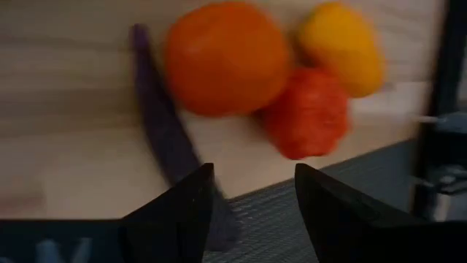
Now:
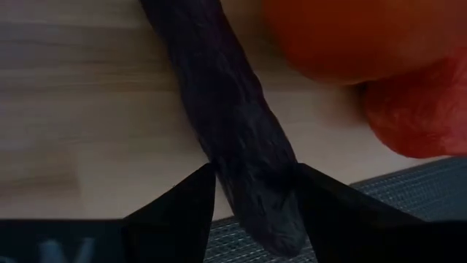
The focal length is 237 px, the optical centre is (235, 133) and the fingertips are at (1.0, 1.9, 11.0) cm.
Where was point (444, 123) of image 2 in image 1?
[302, 135]
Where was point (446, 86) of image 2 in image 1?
[298, 110]
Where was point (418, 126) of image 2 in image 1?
[289, 138]
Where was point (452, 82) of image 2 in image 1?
[300, 108]
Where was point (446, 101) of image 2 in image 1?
[301, 121]
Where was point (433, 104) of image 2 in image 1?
[293, 124]
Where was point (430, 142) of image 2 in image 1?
[297, 147]
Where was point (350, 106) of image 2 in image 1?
[254, 127]
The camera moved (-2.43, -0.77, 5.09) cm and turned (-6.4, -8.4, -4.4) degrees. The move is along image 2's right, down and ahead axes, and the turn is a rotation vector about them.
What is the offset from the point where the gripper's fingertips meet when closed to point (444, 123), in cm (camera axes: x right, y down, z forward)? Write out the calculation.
Same point in image 1: (302, 135)
Lens distortion: small
With the camera's turn undone = (302, 135) rotated by (6.4, 8.4, 4.4) degrees = (342, 115)
Shift in x = 342 - 444 = -102 px
Pixels from centre = 342 - 235 = 107 px
Depth = (focal length * move right - pixels from centre * move ahead) / shift = (237 * (-2.43) - 107 * 5.09) / (-102) = (-575.91 - 544.63) / (-102) = -1120.54 / (-102) = 11.0 cm
Right of the camera ≈ 9.9 cm
Down from the camera ≈ -0.5 cm
Offset = (right, down, depth) - fingertips = (9.9, -0.5, 11.0) - (1.0, 1.9, 11.0) = (8.9, -2.4, 0.0) cm
Between the fingers? no
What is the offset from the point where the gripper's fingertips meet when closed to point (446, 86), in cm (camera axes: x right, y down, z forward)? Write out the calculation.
Same point in image 1: (298, 110)
Lens distortion: small
With the camera's turn undone = (298, 110) rotated by (6.4, 8.4, 4.4) degrees = (341, 88)
Shift in x = 341 - 446 = -105 px
Pixels from centre = 341 - 235 = 106 px
Depth = (focal length * move right - pixels from centre * move ahead) / shift = (237 * (-2.43) - 106 * 5.09) / (-105) = (-575.91 - 539.54) / (-105) = -1115.45 / (-105) = 10.6 cm
Right of the camera ≈ 9.6 cm
Down from the camera ≈ -2.2 cm
Offset = (right, down, depth) - fingertips = (9.6, -2.2, 10.6) - (1.0, 1.9, 11.0) = (8.6, -4.1, -0.4) cm
Between the fingers? no
